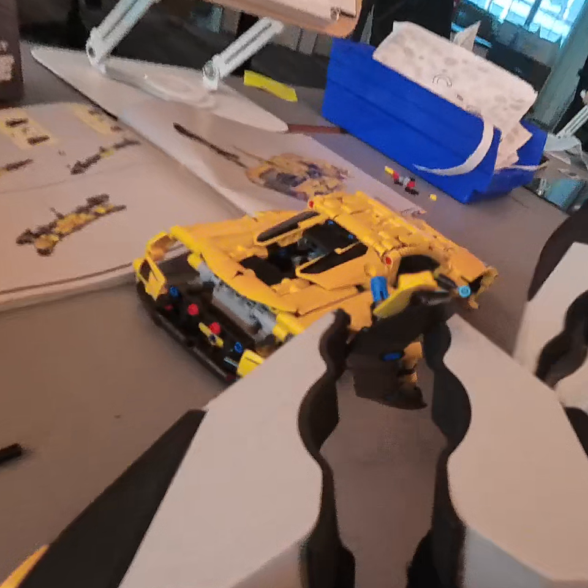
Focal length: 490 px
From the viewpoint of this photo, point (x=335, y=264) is 10.8in away.
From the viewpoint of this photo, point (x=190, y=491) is 3.1in away.
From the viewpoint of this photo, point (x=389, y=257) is 11.3in away.
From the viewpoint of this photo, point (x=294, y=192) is 18.8in away.
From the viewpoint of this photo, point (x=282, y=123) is 25.7in away.
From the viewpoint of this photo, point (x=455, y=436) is 3.8in away.
